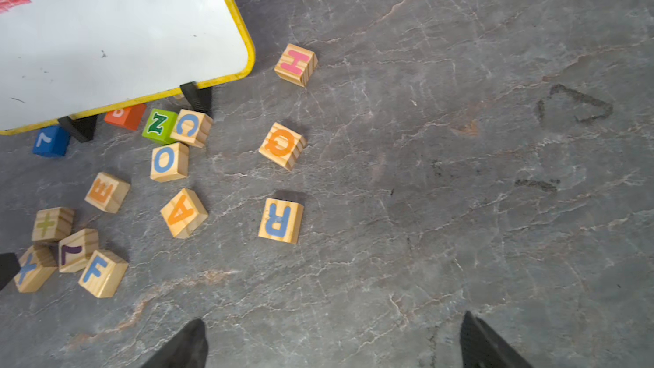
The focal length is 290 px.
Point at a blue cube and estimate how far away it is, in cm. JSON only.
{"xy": [51, 142], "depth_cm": 32.1}
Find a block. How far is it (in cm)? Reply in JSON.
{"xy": [107, 193], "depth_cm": 28.6}
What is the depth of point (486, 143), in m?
0.231
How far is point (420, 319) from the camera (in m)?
0.208
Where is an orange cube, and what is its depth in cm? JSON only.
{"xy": [127, 116], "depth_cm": 30.8}
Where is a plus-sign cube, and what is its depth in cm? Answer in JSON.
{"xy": [51, 226], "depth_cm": 29.0}
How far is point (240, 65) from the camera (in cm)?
26.8
